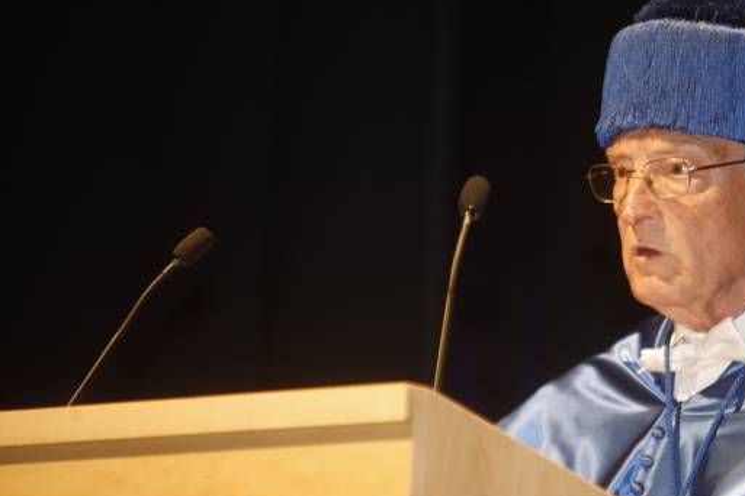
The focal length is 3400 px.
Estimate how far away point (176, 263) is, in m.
6.23
